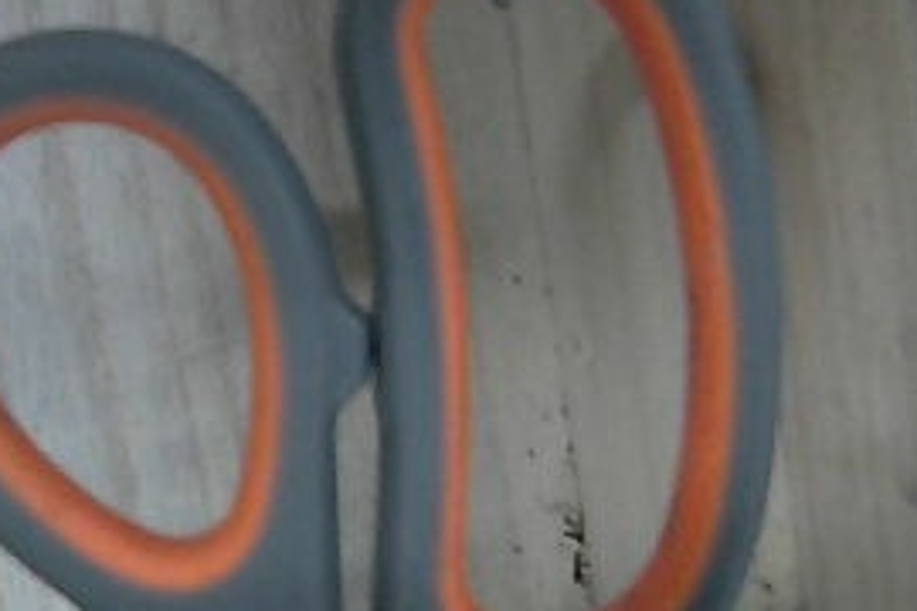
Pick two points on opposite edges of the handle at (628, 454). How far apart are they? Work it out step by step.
Physical size ≈ 3.5 cm
Endpoints: (385, 460), (768, 451)
Size in pixels = √((768 - 385)² + (460 - 451)²) = 383 px
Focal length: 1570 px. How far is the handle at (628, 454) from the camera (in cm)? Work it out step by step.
Depth = focal length · physical size / size in pixels = 1570 · 3.5 / 383 = 14.3 cm
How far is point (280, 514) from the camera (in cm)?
13.6
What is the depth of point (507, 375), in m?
0.205
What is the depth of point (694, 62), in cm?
13.7
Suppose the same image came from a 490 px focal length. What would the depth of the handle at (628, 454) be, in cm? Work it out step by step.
Depth = focal length · physical size / size in pixels = 490 · 3.5 / 383 = 4.5 cm
